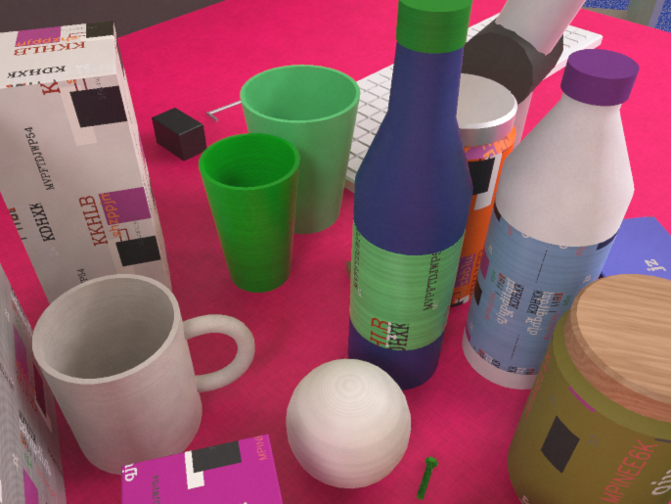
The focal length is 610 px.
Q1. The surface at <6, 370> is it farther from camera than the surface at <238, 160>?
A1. nope

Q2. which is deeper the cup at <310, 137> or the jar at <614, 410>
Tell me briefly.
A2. My answer is the cup.

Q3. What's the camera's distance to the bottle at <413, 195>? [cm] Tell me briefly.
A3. It's 28.8 cm away.

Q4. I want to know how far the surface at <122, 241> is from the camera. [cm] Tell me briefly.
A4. About 36.9 cm.

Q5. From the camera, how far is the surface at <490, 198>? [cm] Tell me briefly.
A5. The surface at <490, 198> sits about 37.3 cm away.

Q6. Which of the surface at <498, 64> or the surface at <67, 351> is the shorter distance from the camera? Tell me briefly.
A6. The surface at <67, 351>.

